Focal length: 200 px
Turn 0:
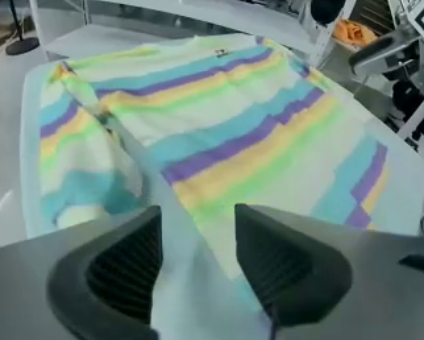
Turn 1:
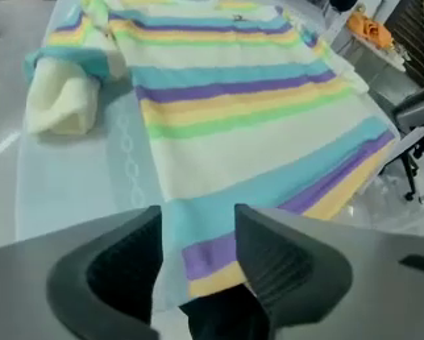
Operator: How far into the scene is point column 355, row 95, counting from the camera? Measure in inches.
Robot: 14.0 inches.
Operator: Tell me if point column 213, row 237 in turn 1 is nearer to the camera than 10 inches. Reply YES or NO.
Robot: YES.
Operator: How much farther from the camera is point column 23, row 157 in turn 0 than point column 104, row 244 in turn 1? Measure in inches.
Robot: 4.3 inches.
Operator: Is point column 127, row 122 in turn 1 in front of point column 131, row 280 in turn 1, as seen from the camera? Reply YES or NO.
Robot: NO.
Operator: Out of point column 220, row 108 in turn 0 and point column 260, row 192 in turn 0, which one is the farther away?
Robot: Point column 220, row 108 in turn 0.
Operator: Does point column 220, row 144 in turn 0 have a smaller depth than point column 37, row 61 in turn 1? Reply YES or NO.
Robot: NO.
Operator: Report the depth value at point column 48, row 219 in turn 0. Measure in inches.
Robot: 6.4 inches.
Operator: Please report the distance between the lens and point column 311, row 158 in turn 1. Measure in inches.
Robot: 9.3 inches.
